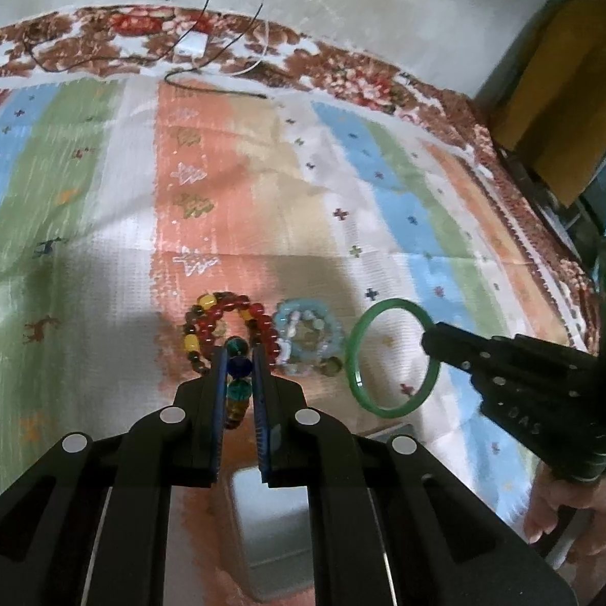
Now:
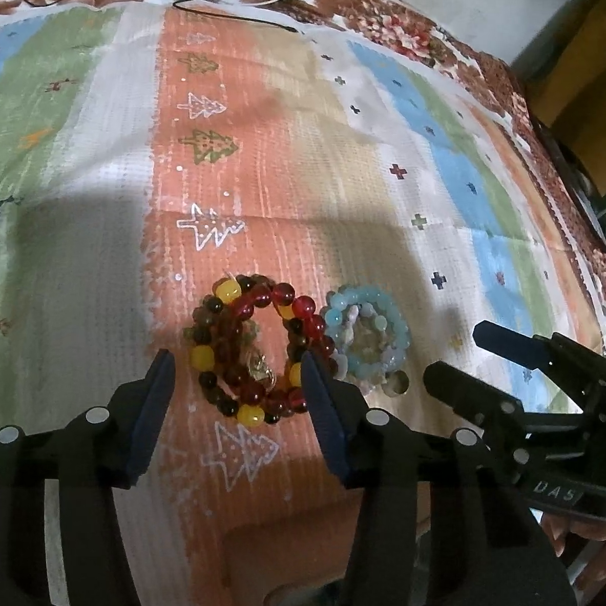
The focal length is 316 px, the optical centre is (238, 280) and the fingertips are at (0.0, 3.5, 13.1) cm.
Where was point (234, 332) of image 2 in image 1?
[211, 327]
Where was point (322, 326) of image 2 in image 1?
[271, 322]
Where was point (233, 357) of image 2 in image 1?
[211, 341]
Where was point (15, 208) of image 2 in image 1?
[63, 246]
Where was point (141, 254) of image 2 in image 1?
[149, 279]
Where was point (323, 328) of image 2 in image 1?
[271, 324]
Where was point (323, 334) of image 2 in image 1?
[271, 328]
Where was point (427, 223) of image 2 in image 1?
[363, 252]
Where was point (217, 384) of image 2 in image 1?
[199, 359]
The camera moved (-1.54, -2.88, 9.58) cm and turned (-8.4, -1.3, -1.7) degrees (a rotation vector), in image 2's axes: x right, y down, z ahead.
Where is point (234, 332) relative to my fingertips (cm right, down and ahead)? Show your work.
In image 1: (211, 327)
Lens distortion: small
Without the rotation = (211, 327) rotated by (8.4, 1.3, 1.7) degrees = (218, 280)
Disparity in y = 280 - 332 = -52 px
Pixels from centre = 280 - 280 = 0 px
Depth = (focal length * move down - pixels from centre * move ahead) / disparity = (316 * (-2.88) - 0 * 9.58) / (-52) = (-910.08 - 0) / (-52) = -910.08 / (-52) = 17.5 cm
Right of the camera = (x - centre x) * depth / focal length = (234 - 238) * 17.5 / 316 = -0.2 cm
Down from the camera = (y - centre y) * depth / focal length = (332 - 280) * 17.5 / 316 = 2.9 cm
From the fingertips = (right, down, depth) - fingertips = (-0.2, 2.9, 17.5) - (0.0, 3.5, 13.1) = (-0.2, -0.6, 4.4) cm
If I closed now, would that point be between the fingertips? no
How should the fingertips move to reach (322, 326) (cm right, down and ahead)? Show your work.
In image 1: (271, 322)
Lens distortion: small
Without the rotation = (271, 322) rotated by (8.4, 1.3, 1.7) degrees = (277, 277)
Disparity in y = 277 - 326 = -49 px
Pixels from centre = 277 - 280 = -3 px
Depth = (focal length * move down - pixels from centre * move ahead) / disparity = (316 * (-2.88) - (-3) * 9.58) / (-49) = (-910.08 - (-28.74)) / (-49) = -881.34 / (-49) = 18.0 cm
Right of the camera: about 5.0 cm
Down from the camera: about 2.7 cm
From the fingertips = (right, down, depth) - fingertips = (5.0, 2.7, 18.0) - (0.0, 3.5, 13.1) = (5.0, -0.8, 4.9) cm
If I closed now, would that point be between the fingertips? no
